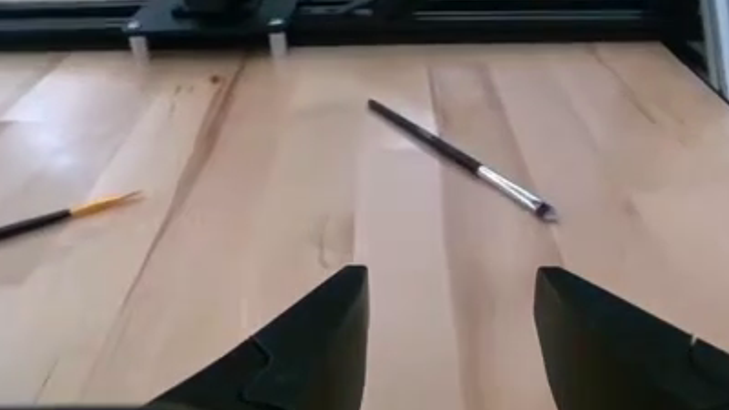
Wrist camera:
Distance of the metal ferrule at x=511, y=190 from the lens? 29.7 centimeters
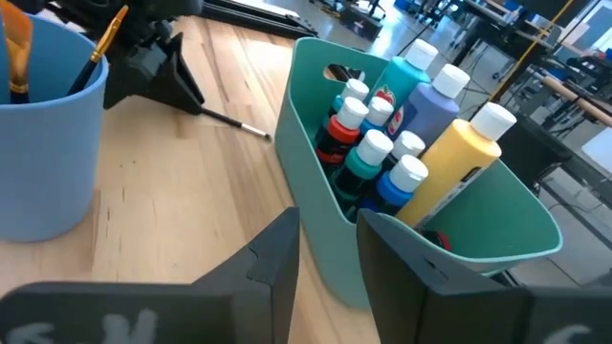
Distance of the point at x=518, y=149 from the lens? 206.5 centimeters
